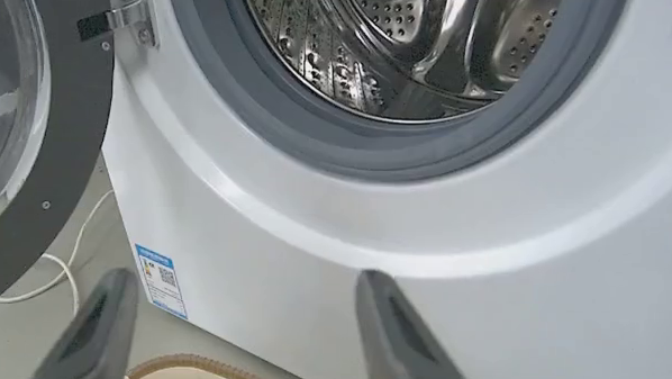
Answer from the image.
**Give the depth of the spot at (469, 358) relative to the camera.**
19.0 in

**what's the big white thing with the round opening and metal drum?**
a front-loading washing machine

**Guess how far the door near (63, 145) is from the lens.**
18.2 in

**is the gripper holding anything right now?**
no, the gripper's fingers are open and there's nothing between them.

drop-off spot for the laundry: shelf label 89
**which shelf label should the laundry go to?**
the laundry should go to shelf label 89.

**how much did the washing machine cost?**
can't tell from the photo

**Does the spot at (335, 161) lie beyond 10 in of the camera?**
Yes

